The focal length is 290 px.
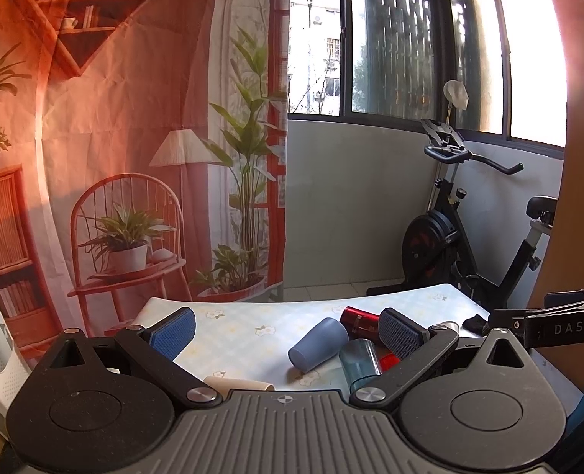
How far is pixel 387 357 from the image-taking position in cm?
45.2

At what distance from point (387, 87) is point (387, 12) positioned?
0.580m

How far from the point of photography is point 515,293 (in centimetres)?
96.9

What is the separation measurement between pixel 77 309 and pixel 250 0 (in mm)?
1330

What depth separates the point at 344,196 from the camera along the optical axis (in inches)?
63.70

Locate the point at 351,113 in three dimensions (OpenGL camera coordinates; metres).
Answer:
(0.356, 0.735, -1.572)

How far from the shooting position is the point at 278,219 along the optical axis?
128.9 cm

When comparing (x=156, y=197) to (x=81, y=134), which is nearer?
(x=81, y=134)

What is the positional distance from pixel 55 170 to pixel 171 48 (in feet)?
1.759

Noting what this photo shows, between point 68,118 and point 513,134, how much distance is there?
6.489ft

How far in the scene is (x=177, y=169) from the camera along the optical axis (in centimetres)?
90.6

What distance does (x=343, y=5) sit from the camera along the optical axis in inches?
52.12

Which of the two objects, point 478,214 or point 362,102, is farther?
point 362,102

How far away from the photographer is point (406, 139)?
1563 mm

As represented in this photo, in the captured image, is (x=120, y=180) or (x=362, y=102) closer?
(x=120, y=180)

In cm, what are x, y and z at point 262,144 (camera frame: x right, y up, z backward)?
(-11.8, 37.9, -112.5)

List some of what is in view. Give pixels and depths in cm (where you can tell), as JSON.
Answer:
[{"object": "blue cup", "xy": [317, 348], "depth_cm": 48.7}, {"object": "cream cup", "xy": [238, 384]}]

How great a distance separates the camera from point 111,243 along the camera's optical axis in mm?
800
